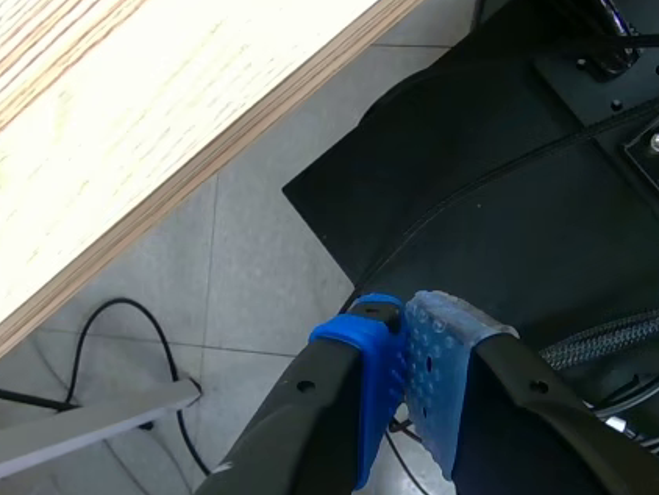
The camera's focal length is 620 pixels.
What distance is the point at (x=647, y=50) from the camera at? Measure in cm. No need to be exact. around 33 centimeters
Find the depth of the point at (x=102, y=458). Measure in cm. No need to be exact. around 105 centimeters
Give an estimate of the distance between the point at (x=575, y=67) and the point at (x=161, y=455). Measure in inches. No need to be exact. around 36 inches
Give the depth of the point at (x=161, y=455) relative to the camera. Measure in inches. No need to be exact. around 41 inches
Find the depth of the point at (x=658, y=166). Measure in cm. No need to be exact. around 33 centimeters
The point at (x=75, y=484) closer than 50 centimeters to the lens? no
